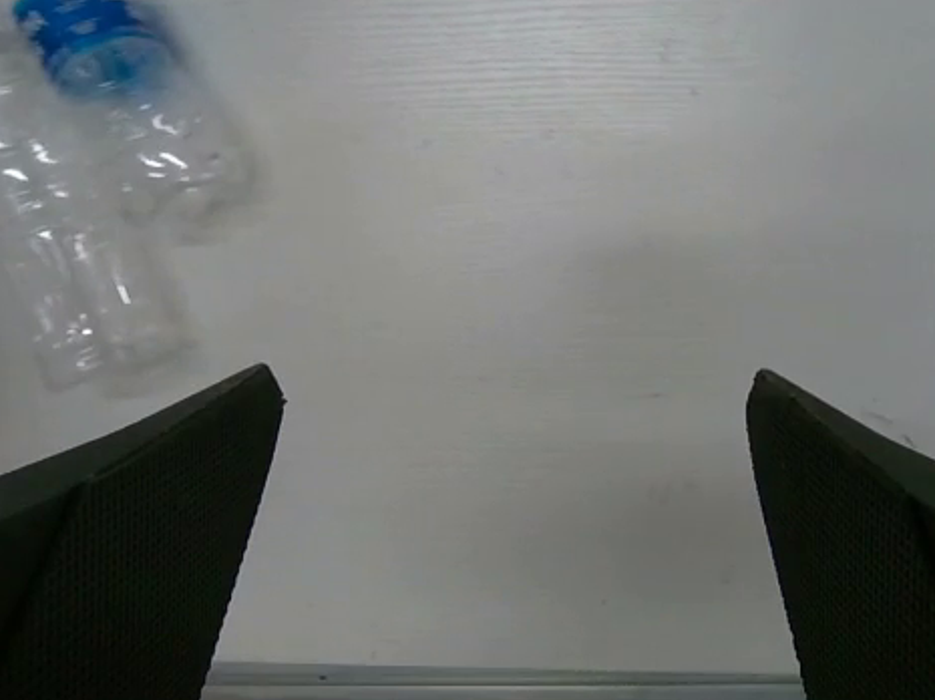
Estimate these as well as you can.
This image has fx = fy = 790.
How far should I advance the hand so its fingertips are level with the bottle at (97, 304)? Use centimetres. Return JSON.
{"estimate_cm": 20}
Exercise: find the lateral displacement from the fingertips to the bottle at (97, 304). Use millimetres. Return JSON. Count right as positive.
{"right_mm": -252}
